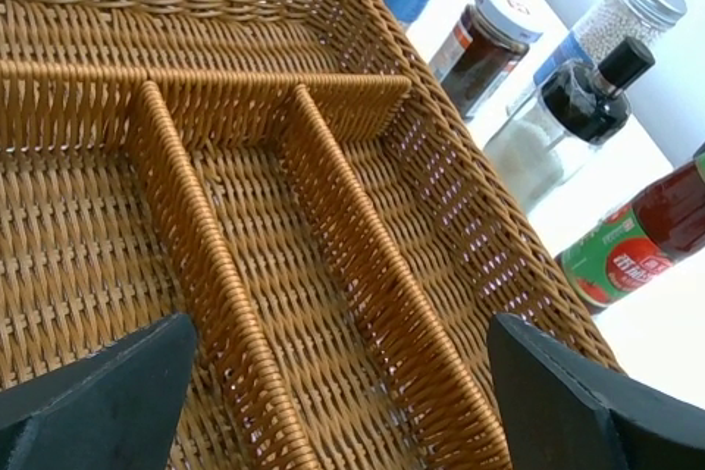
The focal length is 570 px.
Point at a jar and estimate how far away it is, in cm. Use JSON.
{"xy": [492, 35], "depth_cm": 42.1}
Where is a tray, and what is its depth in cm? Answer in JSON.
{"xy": [159, 116], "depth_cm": 25.8}
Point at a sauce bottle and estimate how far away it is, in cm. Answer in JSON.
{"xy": [692, 204], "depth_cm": 34.1}
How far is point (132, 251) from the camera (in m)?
0.272
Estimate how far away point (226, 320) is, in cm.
23.0
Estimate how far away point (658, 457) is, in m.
0.064
